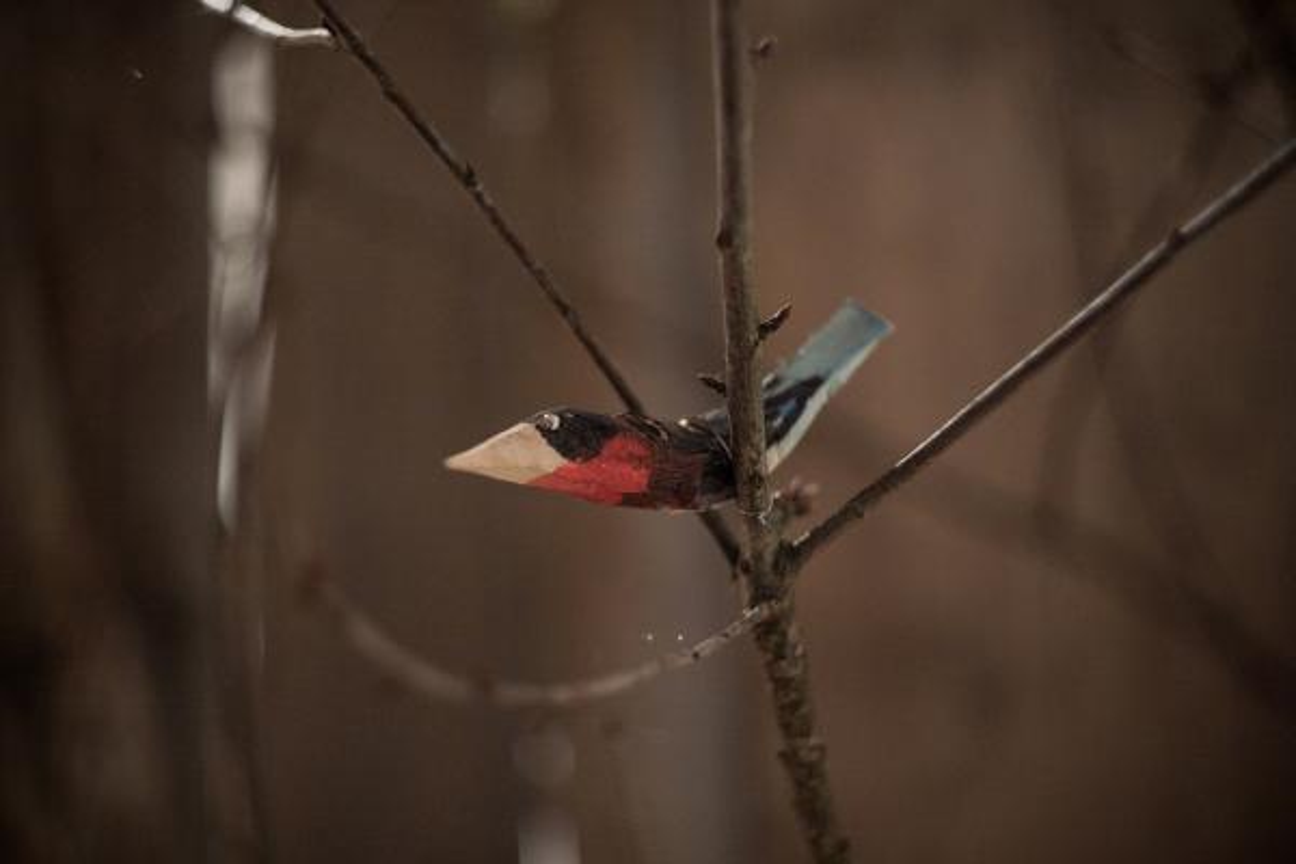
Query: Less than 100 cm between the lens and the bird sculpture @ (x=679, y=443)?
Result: yes
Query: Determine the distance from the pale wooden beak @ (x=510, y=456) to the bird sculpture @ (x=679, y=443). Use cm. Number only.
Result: 5.8
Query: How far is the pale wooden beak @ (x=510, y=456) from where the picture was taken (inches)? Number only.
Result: 17.7
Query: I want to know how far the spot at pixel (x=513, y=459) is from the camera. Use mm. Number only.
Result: 451
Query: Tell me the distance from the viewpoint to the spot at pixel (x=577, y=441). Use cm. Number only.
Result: 45.7
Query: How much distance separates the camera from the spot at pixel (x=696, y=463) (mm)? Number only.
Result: 483
